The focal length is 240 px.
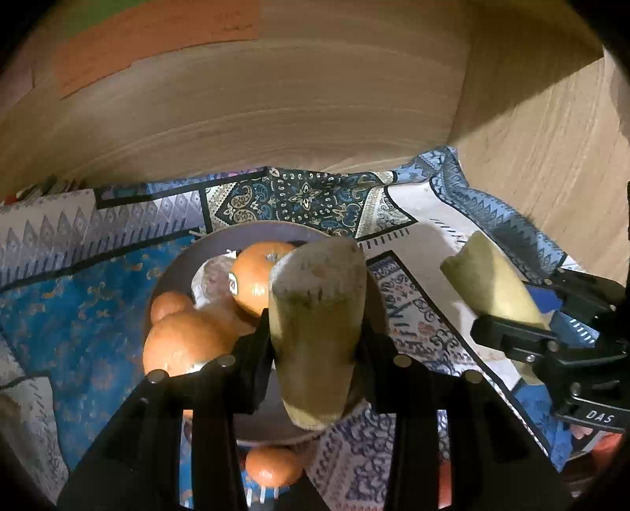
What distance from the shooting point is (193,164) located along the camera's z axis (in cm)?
21.8

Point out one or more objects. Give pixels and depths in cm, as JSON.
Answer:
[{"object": "brown plate", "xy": [185, 260], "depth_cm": 19.9}]

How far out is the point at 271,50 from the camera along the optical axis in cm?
16.4

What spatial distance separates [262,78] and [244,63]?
0.03m

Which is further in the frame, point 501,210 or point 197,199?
point 501,210

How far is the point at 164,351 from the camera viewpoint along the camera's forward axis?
0.10 meters

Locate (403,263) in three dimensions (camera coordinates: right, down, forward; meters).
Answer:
(0.089, 0.010, 0.235)

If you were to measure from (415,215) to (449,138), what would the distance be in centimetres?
17.5

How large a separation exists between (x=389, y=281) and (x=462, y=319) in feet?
0.27

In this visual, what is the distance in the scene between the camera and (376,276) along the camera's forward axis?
22.2cm

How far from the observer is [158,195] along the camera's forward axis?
0.21 metres

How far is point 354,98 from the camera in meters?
0.24

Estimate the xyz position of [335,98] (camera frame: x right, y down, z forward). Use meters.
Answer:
(0.022, -0.171, 0.228)

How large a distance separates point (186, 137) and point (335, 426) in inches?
10.92

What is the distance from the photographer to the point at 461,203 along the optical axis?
34.0cm

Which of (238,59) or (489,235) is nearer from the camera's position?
(238,59)

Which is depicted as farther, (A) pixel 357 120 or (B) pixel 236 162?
(A) pixel 357 120

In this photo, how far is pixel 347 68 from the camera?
204 mm
